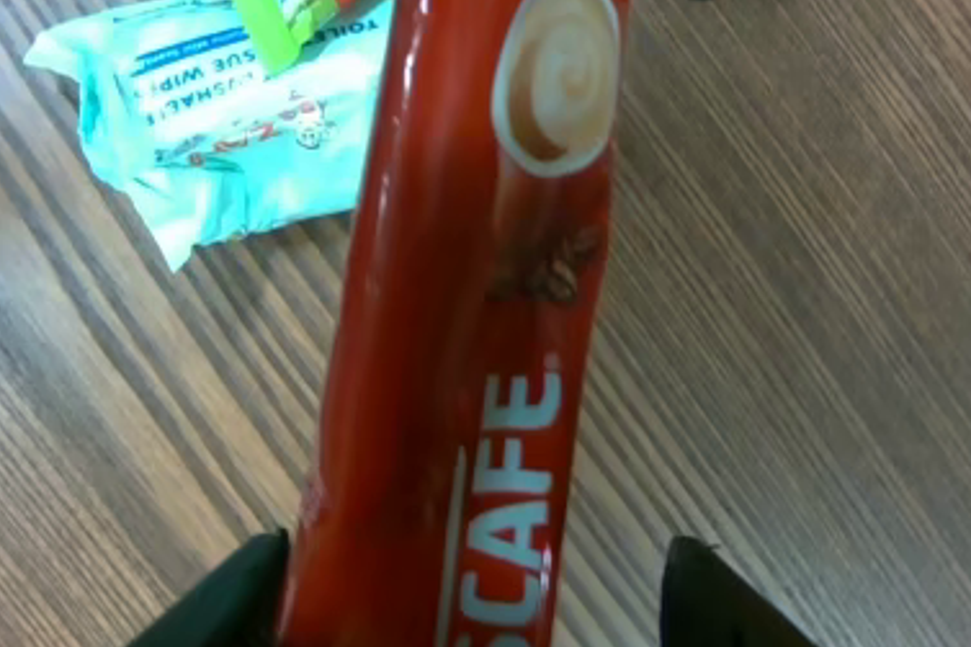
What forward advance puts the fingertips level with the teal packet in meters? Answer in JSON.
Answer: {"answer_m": 0.119}
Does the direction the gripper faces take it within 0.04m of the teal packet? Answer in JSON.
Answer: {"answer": false}
